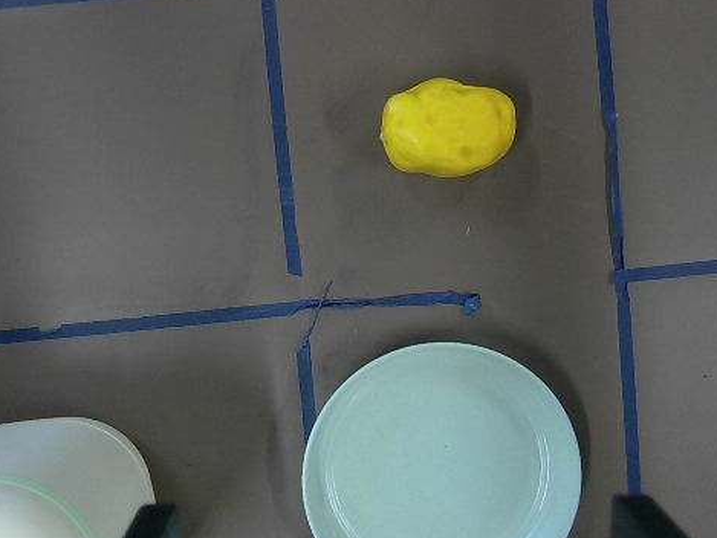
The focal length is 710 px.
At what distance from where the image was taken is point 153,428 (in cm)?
52.3

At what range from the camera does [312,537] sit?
535 millimetres

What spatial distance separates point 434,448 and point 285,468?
112 millimetres

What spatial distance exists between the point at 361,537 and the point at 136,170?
315mm

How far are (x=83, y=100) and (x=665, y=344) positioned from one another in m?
0.462

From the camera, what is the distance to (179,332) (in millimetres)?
517

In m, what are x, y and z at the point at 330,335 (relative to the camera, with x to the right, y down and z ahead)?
(-0.020, 0.049, 0.522)

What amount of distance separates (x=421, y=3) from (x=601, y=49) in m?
0.135

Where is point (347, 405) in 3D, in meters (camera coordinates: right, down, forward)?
(-0.008, 0.099, 0.512)

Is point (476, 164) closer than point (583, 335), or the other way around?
point (476, 164)

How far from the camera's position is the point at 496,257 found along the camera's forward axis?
20.51 inches

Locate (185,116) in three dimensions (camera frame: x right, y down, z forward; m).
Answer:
(-0.124, -0.110, 0.504)

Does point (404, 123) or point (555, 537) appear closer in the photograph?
point (404, 123)

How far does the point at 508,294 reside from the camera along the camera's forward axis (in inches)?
20.62

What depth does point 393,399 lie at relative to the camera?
51.8cm

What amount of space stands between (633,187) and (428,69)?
173mm

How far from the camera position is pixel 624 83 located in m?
0.513

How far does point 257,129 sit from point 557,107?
8.56 inches

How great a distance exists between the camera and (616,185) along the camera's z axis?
20.45 inches

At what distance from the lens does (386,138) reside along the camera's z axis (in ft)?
1.551

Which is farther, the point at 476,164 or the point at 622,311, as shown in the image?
the point at 622,311
